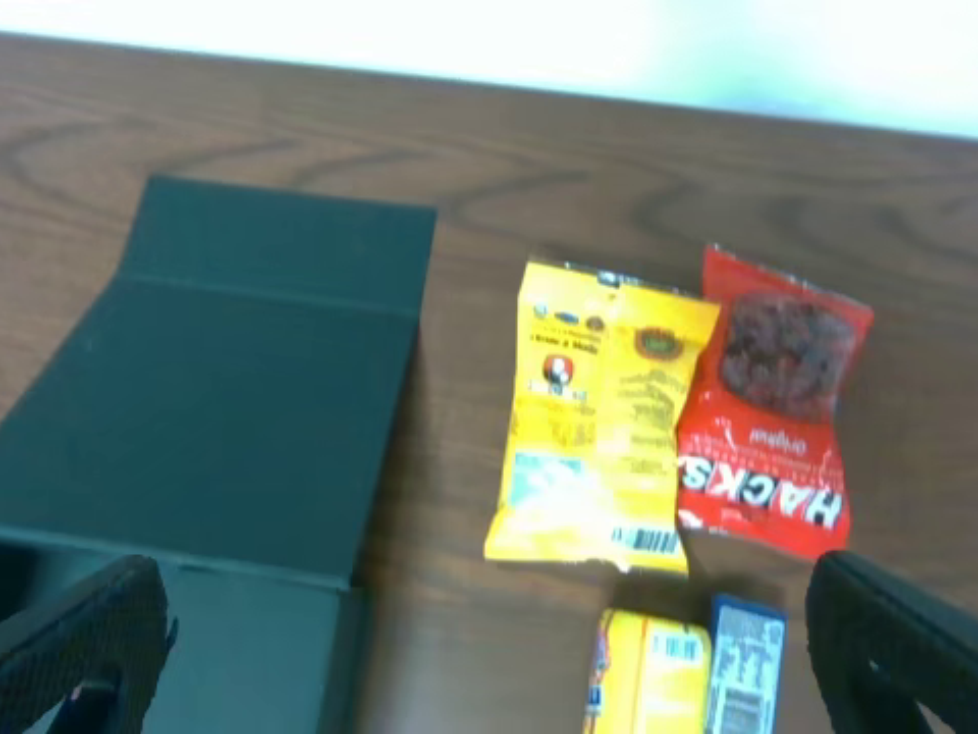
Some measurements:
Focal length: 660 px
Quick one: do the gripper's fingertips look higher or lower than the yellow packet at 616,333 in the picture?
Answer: lower
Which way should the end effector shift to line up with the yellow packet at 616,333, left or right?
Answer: right
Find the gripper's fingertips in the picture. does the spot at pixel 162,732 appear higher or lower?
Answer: lower
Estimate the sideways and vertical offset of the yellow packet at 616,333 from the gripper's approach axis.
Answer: 7.9 centimetres right and 7.2 centimetres down
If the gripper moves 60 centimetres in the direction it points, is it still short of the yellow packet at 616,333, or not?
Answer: no
